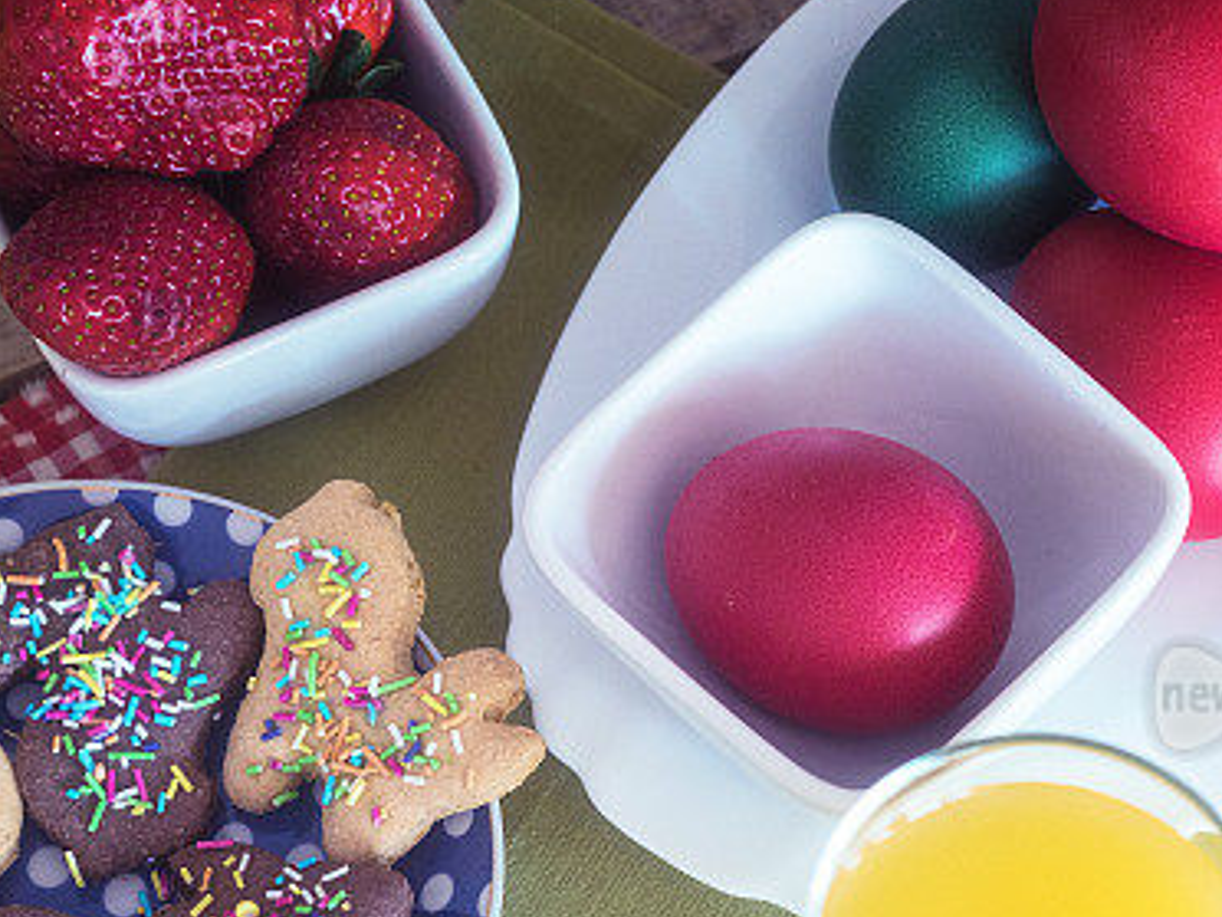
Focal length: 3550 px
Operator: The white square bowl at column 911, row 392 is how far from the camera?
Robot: Its depth is about 0.628 m.
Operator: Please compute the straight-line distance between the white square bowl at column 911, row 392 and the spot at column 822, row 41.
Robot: My estimate is 0.080 m.
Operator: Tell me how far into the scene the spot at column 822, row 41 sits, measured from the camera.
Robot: Around 0.666 m.
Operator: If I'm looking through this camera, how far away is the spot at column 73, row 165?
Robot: About 0.645 m from the camera.
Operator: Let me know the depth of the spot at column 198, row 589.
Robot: Around 0.656 m.
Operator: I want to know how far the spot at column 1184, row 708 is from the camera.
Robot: Maybe 0.625 m.
